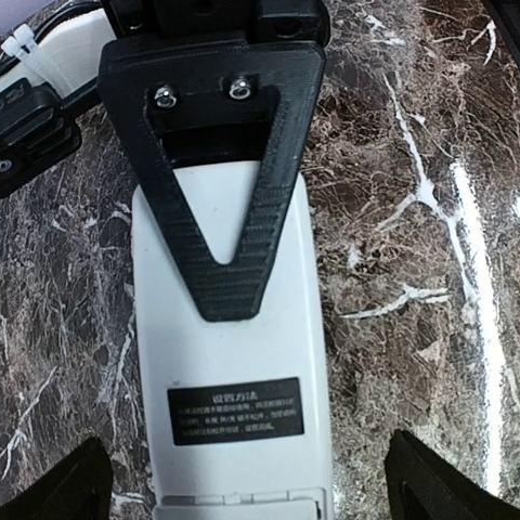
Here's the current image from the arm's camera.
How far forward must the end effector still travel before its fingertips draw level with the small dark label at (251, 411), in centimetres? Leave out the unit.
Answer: 0.8
